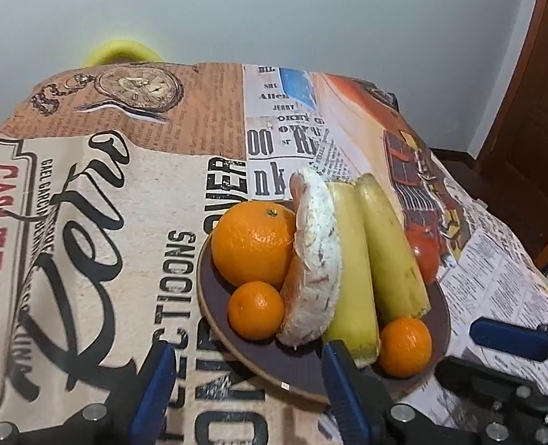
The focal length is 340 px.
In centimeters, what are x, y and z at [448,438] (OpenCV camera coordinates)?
(4.6, 5.3, 6.3)

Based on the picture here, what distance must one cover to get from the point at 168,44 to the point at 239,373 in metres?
1.200

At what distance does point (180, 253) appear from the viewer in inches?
9.89

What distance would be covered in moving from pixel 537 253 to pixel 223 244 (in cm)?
208.3

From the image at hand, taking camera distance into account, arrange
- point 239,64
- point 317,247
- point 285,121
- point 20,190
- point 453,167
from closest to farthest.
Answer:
point 317,247 → point 20,190 → point 285,121 → point 239,64 → point 453,167

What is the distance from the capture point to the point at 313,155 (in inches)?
15.62

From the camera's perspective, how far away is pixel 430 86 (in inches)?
61.90

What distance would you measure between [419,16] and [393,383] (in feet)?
5.428

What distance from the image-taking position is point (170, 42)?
1054mm

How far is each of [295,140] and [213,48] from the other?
3.096 feet

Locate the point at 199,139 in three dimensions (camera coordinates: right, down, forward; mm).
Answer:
(-86, -101, 385)

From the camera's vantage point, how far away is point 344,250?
7.50 inches

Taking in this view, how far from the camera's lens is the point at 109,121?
1.097ft

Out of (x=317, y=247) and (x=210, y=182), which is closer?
(x=317, y=247)

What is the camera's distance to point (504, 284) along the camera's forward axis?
29.4 centimetres

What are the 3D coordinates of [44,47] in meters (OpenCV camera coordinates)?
(-0.777, -0.653, 0.856)

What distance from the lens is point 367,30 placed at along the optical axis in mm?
1259

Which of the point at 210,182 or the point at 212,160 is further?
the point at 212,160

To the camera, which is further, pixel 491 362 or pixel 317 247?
pixel 491 362

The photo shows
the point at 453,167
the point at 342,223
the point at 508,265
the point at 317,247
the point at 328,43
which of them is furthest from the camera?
the point at 453,167

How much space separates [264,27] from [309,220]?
1228mm

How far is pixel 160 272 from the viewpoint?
0.755 feet

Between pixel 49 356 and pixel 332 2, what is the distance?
143.5cm
